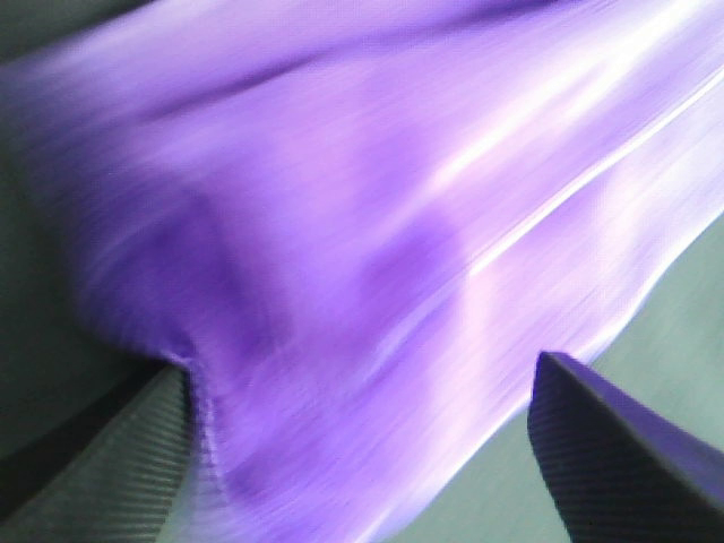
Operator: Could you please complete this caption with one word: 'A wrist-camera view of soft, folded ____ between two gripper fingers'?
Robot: Fabric
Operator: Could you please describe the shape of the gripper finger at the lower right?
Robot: It is a long, tapering shape with a blunt, rounded tip.
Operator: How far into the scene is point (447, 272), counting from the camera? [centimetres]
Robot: 14.5
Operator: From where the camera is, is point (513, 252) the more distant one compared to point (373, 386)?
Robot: yep
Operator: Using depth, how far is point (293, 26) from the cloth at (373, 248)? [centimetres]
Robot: 5.0
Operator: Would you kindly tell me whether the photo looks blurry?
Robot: Yes, the photo looks quite blurry.
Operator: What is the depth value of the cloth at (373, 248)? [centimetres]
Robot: 12.9
